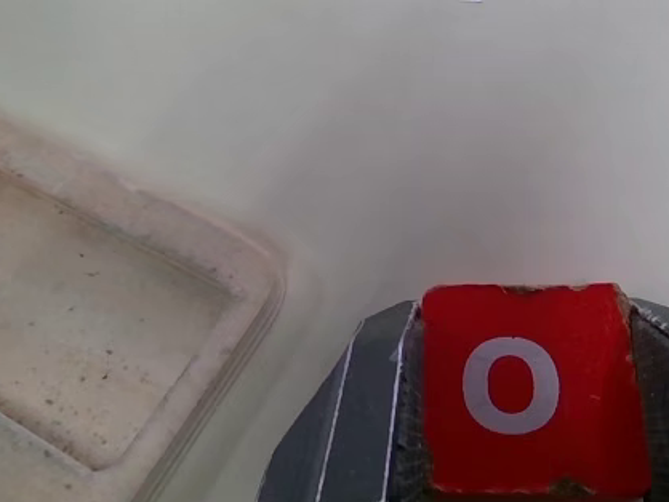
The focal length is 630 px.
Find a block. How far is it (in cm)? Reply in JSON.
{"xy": [533, 402], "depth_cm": 9.5}
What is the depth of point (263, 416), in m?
0.097
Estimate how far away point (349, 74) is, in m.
0.128
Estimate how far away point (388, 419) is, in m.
0.071
